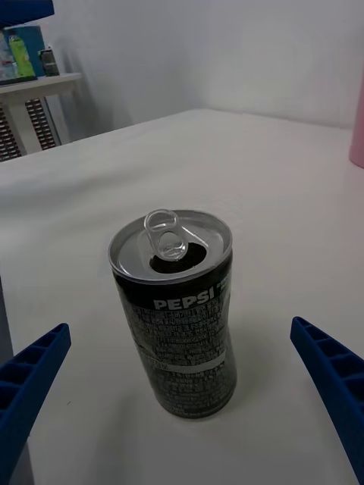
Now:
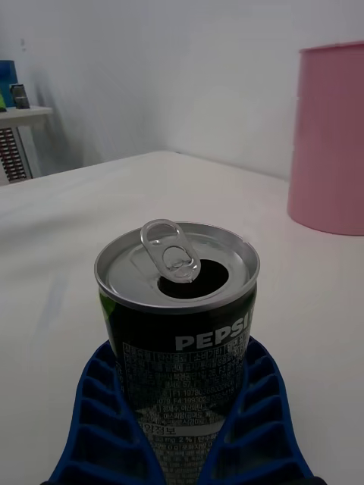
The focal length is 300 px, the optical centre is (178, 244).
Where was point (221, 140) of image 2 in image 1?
[263, 92]
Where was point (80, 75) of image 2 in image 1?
[107, 34]
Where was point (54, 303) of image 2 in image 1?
hidden
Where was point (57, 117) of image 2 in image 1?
[85, 84]
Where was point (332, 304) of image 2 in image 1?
out of view
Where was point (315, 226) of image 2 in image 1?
out of view
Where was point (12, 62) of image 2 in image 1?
[38, 27]
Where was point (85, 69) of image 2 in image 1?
[113, 26]
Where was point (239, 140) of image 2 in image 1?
[284, 90]
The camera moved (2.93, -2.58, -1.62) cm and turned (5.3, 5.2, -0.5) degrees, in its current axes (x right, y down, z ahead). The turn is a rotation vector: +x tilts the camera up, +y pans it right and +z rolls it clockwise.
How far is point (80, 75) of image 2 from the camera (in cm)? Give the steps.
In image 1: (107, 34)
Lens distortion: too large to triangulate
Estimated depth ≈ 124.9 cm
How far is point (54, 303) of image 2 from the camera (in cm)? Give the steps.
In image 1: hidden, so can't triangulate
Estimated depth ≈ 31.6 cm
